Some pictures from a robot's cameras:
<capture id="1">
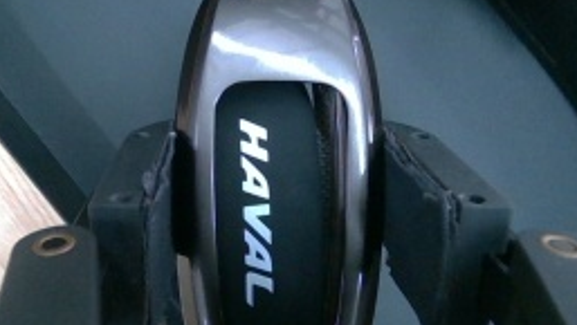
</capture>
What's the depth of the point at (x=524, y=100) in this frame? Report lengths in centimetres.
17.3
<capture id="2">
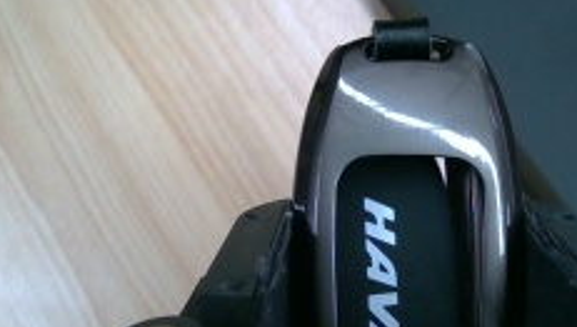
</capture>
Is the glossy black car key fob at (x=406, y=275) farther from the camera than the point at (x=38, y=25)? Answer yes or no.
no
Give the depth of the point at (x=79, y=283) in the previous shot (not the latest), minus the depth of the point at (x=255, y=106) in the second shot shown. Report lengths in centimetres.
-18.6
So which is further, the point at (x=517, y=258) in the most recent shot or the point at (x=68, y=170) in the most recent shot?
point at (x=68, y=170) in the most recent shot
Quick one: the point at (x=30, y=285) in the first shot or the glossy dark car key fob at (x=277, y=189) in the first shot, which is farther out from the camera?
glossy dark car key fob at (x=277, y=189) in the first shot
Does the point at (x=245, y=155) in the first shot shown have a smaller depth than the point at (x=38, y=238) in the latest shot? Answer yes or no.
yes
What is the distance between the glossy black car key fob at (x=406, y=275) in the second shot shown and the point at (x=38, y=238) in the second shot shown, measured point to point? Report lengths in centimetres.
20.3
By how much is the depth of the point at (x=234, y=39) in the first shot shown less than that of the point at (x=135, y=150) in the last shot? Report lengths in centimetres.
16.7
